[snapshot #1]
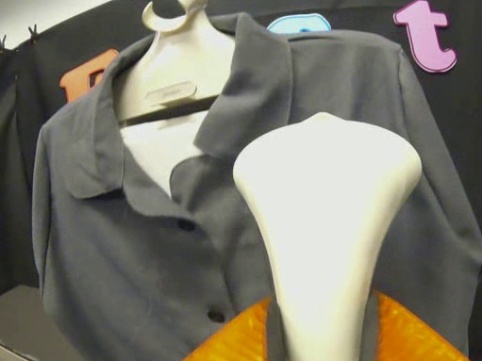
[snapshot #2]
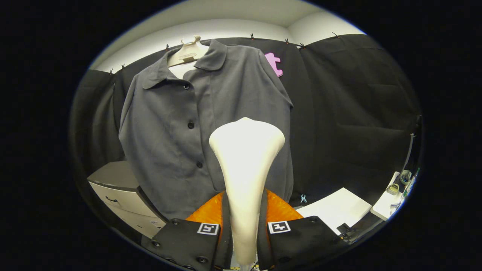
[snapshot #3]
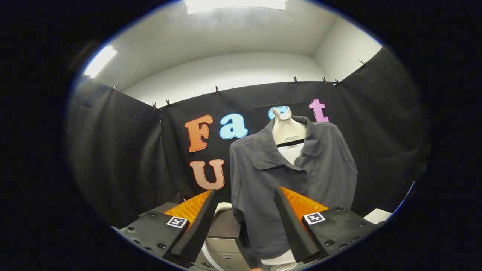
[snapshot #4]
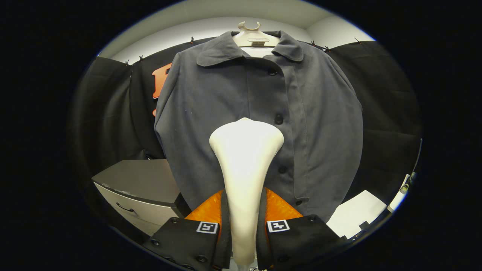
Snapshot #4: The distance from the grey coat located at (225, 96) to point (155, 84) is 998 millimetres.
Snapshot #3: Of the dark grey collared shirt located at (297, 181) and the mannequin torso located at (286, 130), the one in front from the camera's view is the dark grey collared shirt.
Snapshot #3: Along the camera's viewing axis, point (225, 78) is 1470 millimetres out.
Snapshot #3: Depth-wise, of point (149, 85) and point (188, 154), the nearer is point (188, 154).
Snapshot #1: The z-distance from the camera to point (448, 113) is 766 millimetres.
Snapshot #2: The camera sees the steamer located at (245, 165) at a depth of 131 millimetres.
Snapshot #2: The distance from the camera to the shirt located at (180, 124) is 250 millimetres.
